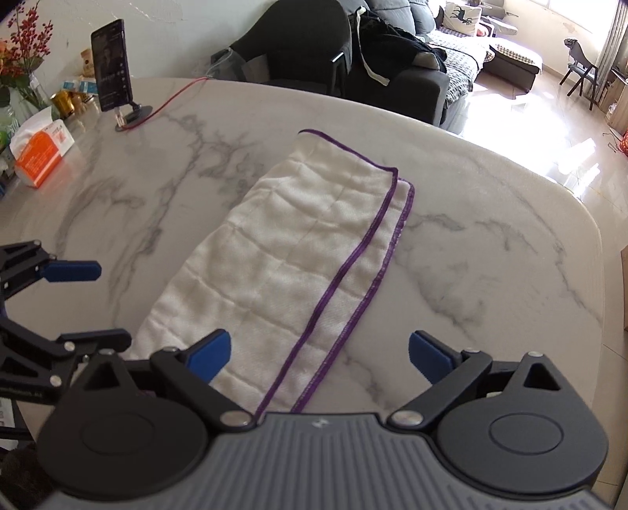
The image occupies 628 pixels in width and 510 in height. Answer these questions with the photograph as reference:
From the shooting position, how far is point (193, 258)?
0.705 ft

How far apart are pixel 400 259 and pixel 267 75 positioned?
128.5 centimetres

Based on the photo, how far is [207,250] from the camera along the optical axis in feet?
0.718

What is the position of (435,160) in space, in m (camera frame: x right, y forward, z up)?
(0.129, 0.307, 0.118)

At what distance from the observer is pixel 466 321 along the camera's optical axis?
8.17 inches

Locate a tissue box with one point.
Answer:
[41, 151]

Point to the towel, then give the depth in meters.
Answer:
[283, 255], 0.242 meters

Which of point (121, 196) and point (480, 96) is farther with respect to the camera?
point (480, 96)

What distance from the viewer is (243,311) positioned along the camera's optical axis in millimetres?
217

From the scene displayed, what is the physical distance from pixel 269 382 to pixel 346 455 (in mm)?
154

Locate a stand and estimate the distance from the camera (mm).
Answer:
(139, 115), 420 mm

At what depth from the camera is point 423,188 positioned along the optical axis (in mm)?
283

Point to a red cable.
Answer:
(176, 95)

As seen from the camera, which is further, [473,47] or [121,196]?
[473,47]

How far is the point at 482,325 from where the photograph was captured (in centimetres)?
20.4

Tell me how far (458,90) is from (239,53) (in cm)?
105.2

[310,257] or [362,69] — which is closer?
[310,257]

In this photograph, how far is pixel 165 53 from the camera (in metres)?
0.710

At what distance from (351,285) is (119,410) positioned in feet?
0.624

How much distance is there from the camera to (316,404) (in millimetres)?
183

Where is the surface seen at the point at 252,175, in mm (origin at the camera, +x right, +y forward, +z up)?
(-78, 304, 95)
